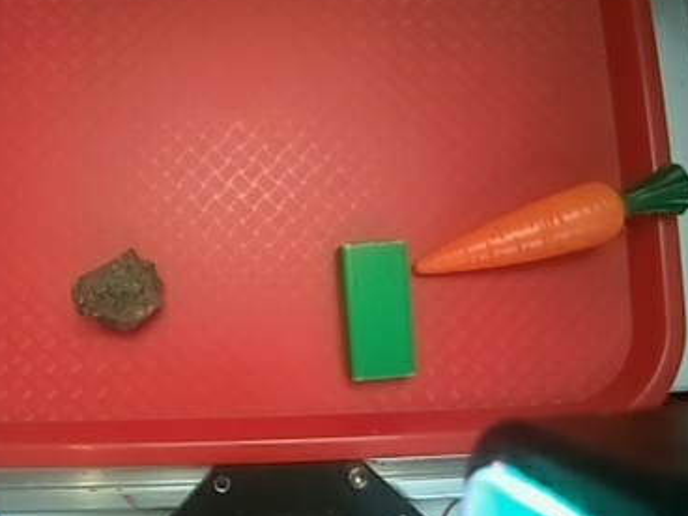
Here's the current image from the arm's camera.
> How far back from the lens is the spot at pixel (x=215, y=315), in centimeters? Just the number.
28.3
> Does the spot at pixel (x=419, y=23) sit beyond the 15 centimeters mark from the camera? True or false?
true
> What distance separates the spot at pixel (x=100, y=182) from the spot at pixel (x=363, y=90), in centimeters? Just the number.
13.5
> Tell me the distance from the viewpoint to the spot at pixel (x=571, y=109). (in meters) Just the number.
0.324
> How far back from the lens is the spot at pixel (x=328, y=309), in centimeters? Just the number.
29.2
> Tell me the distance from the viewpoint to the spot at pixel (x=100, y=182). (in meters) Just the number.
0.282
